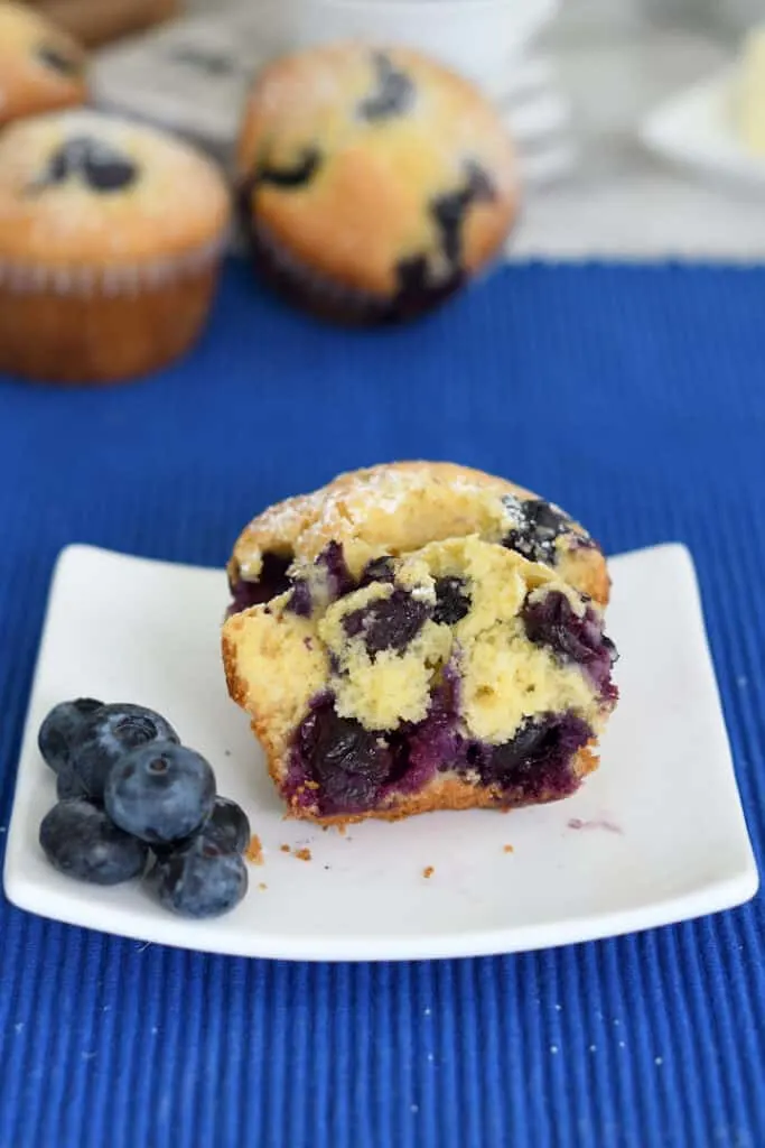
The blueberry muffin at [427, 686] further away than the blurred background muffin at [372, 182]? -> No
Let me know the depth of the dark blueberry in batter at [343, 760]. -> 34.3cm
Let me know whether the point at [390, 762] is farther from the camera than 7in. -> Yes
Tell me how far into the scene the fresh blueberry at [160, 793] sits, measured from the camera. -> 32.4cm
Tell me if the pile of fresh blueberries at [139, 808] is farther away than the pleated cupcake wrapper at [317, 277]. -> No
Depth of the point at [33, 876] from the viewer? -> 32.4cm
